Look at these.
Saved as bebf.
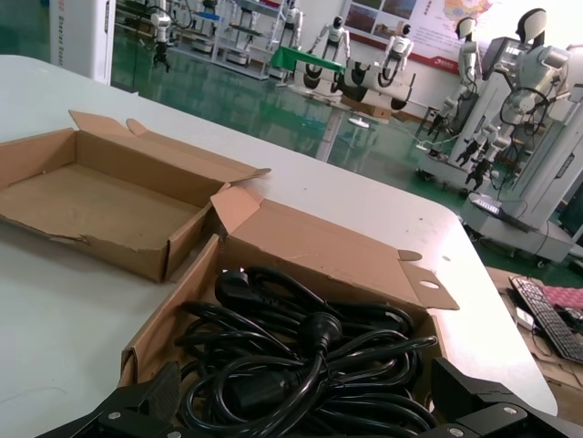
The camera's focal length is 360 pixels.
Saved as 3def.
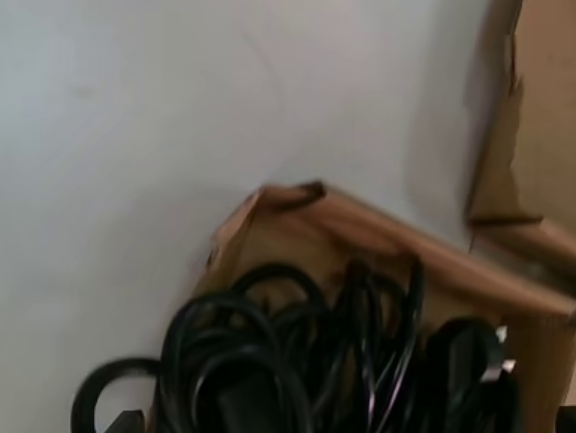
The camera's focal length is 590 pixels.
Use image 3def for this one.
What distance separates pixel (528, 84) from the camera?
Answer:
~14.3 inches
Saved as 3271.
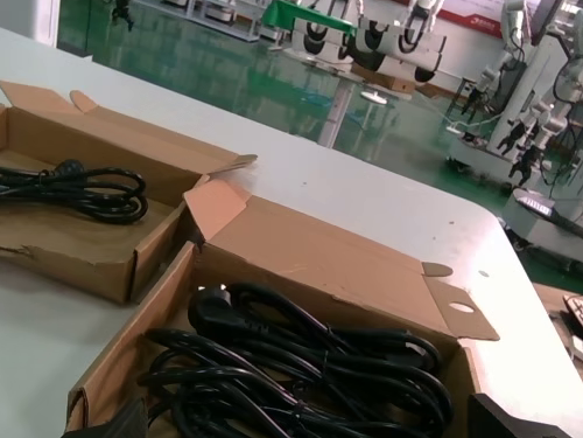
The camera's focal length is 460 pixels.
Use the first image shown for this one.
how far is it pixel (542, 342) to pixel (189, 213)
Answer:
~46.5 inches
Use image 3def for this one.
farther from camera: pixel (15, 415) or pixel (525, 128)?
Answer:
Pixel (525, 128)
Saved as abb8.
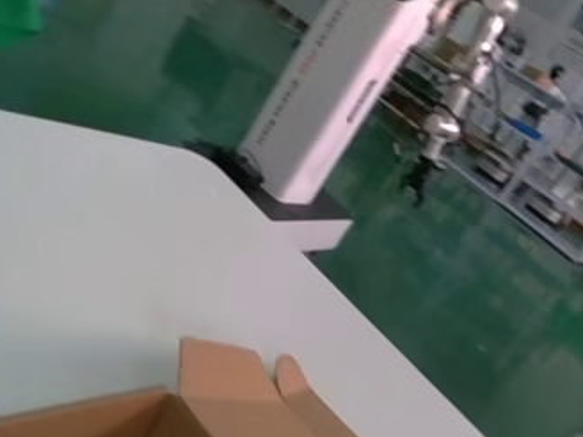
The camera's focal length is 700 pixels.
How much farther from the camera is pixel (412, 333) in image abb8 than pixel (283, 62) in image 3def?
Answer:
101.2 inches
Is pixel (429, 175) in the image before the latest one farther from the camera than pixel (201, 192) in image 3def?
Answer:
Yes
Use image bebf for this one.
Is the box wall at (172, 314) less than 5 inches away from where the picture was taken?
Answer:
No
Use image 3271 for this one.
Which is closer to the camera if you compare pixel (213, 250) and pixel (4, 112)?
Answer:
Pixel (213, 250)
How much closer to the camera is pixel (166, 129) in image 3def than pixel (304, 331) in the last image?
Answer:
19.5 inches
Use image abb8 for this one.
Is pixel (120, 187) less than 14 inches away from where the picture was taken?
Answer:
No
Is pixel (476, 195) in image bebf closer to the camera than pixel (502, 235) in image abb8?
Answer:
Yes
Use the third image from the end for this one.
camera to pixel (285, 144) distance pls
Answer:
~11.4 inches
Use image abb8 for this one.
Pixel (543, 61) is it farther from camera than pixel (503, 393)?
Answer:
Yes
